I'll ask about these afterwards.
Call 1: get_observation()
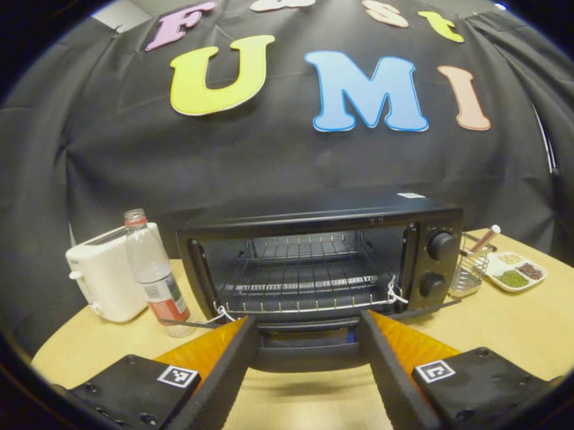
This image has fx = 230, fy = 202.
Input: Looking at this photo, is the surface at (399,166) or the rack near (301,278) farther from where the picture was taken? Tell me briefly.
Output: That's the surface at (399,166).
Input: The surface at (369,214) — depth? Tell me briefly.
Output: The surface at (369,214) sits about 9.0 in away.
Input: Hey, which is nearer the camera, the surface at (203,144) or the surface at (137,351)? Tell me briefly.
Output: The surface at (137,351) is the nearer one.
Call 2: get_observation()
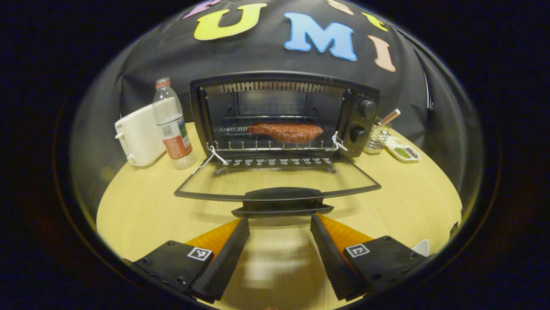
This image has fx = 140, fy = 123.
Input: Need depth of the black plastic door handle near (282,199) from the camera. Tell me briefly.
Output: Roughly 5.1 in from the viewpoint.
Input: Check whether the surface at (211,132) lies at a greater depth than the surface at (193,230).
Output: Yes.
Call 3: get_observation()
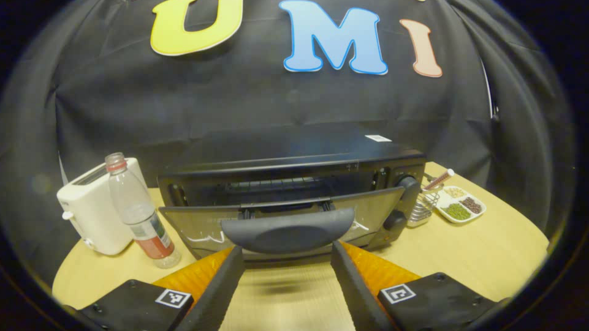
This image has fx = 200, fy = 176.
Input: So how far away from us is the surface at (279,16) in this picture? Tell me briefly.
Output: About 17.4 in from the camera.
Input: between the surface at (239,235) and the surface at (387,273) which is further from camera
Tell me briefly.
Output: I'd go with the surface at (239,235).
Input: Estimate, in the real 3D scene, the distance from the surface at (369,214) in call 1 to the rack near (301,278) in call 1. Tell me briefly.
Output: Roughly 8.8 in in a straight line.
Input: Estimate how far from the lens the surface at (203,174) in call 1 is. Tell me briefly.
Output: Looks like 22.9 in.
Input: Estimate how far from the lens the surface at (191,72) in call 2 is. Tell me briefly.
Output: Estimated at 15.4 in.
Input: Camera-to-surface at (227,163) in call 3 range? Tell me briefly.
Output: Somewhere near 8.2 in.
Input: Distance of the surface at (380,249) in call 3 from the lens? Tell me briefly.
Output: I'd estimate 11.7 in.
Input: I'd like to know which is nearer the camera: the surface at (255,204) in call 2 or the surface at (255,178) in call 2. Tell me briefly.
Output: The surface at (255,204) in call 2.
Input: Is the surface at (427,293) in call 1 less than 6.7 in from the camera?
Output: No.
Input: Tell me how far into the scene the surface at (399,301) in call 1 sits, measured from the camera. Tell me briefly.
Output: 10.0 in from the camera.
